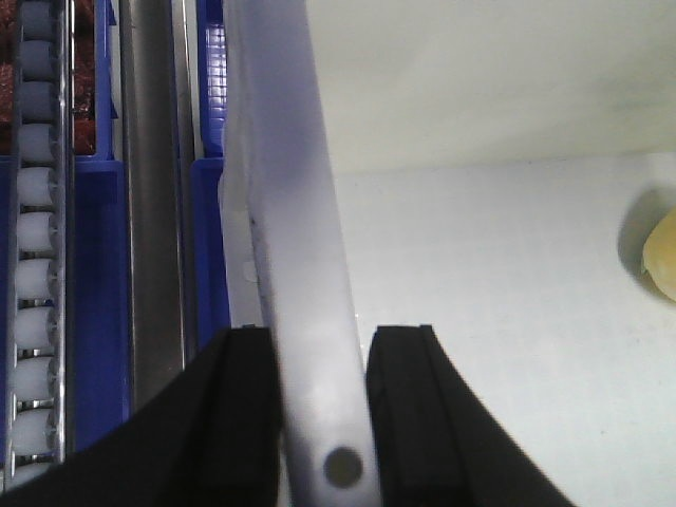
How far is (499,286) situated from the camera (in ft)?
1.107

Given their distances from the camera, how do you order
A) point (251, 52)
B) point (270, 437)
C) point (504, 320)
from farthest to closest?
point (504, 320)
point (251, 52)
point (270, 437)

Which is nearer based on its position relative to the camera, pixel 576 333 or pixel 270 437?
pixel 270 437

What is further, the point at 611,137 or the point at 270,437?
the point at 611,137

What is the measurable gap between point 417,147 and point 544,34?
0.106m

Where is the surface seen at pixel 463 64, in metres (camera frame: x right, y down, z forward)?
(0.056, -0.067, 0.212)

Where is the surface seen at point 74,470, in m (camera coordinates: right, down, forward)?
(-0.032, 0.030, 0.066)

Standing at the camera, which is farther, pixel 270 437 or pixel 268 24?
pixel 268 24

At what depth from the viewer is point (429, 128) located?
11.07 inches

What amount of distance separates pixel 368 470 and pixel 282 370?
0.069 feet

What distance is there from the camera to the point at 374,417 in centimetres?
8.7

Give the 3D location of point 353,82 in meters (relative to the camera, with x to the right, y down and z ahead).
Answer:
(0.011, -0.059, 0.209)

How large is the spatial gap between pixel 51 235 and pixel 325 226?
310 millimetres

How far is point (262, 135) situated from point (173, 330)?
272 mm

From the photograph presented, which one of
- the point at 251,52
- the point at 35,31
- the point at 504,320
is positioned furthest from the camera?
the point at 35,31

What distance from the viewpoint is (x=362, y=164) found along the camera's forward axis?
318 mm

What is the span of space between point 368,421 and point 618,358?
320mm

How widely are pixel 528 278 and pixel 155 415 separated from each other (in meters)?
0.308

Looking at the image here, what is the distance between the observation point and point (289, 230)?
0.319 feet

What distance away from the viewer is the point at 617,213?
364 millimetres

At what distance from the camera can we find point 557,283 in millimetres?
346

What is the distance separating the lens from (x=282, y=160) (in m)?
0.103

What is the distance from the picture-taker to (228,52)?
114mm
